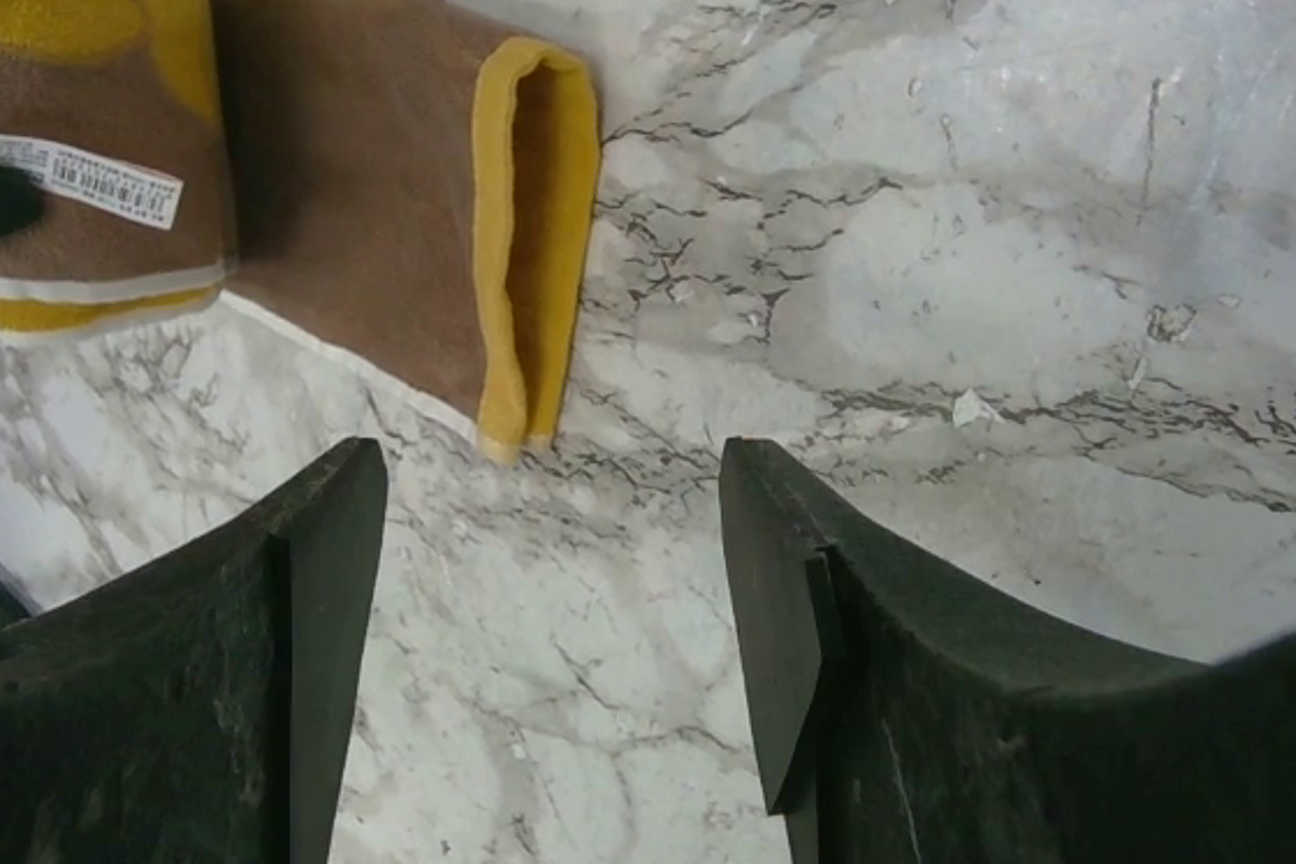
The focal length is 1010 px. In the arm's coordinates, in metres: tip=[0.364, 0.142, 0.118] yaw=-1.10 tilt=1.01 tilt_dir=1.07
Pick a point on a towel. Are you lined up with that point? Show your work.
Towel: at (31, 45)
Spot straight below the gripper: (876, 376)
Gap right in the image: about -0.157 m
Gap up in the image: about 0.078 m
Image right, in the arm's axes = (cos(yaw), sin(yaw)) = (cos(-1.10), sin(-1.10)) = (0.454, -0.891)
Image up, in the arm's axes = (-sin(yaw), cos(yaw)) = (0.891, 0.454)
Move = gap right * image right + gap up * image up = -0.157 * (0.454, -0.891) + 0.078 * (0.891, 0.454) = (-0.002, 0.175) m
Goal = tip + move = (0.364, 0.142) + (-0.002, 0.175) = (0.362, 0.317) m
Distance to move = sqrt((-0.002)^2 + 0.175^2) = 0.175 m
Lined up (within 0.02 m)? 0.175 >= 0.02, so no
